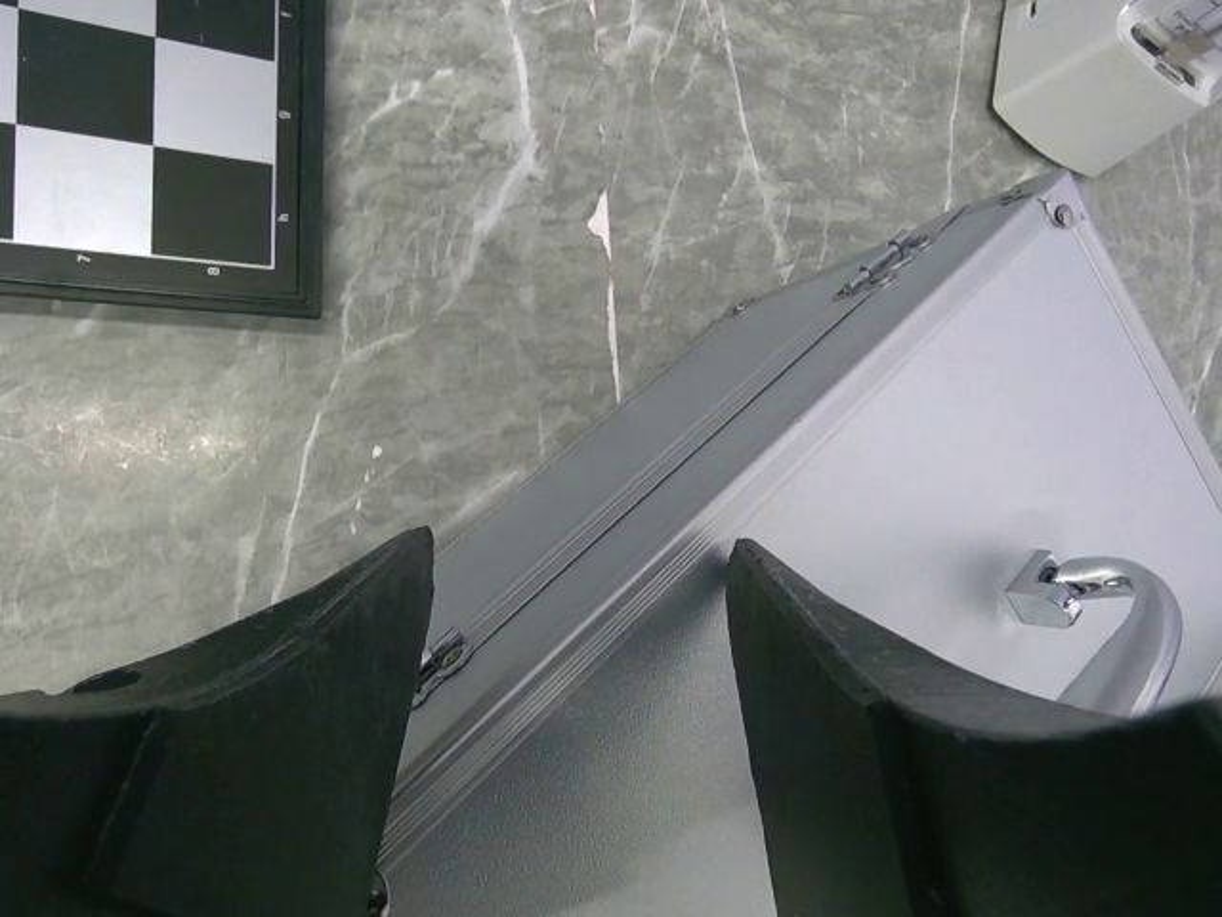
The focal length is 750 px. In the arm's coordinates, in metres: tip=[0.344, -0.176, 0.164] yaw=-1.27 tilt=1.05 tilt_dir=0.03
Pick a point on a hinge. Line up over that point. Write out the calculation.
Hinge: at (902, 249)
Going straight down, the gripper lands at: (528, 550)
Error right in the picture: about 0.107 m
Error up in the picture: about 0.088 m
Picture right, in the arm's axes = (cos(yaw), sin(yaw)) = (cos(-1.27), sin(-1.27)) = (0.296, -0.955)
Picture up, in the arm's axes = (-sin(yaw), cos(yaw)) = (0.955, 0.296)
Move = error right * picture right + error up * picture up = 0.107 * (0.296, -0.955) + 0.088 * (0.955, 0.296) = (0.116, -0.076) m
New position = tip + move = (0.344, -0.176) + (0.116, -0.076) = (0.460, -0.252) m
Length of the move = sqrt(0.116^2 + (-0.076)^2) = 0.139 m
Lined up to begin with (within 0.02 m)? 0.139 >= 0.02, so no
